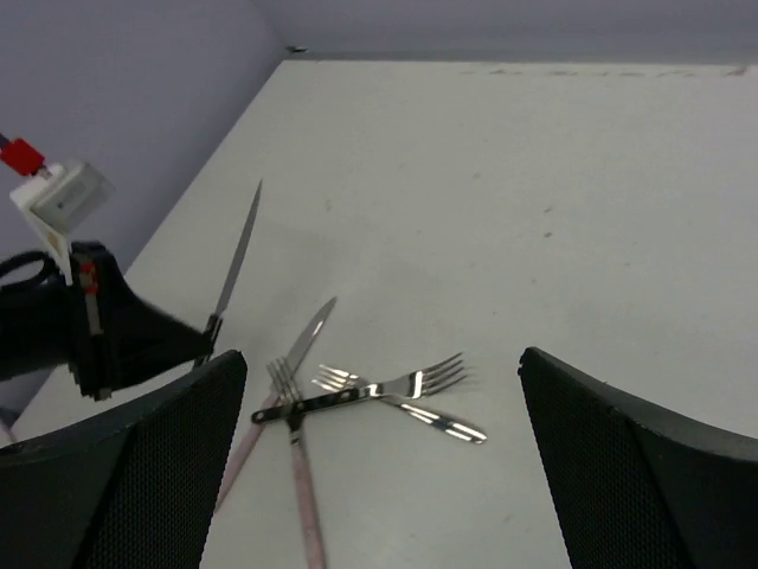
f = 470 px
Would moving the gripper left take it away from the knife at (312, 331)?
no
Tell me the move, in the camera's own directions (left/right, up/down, forward/back), that brings the knife at (312, 331) to where the thin metal utensil at (280, 372) is. Measure in centimetres. No need to be exact.
left 3 cm; down 4 cm; back 1 cm
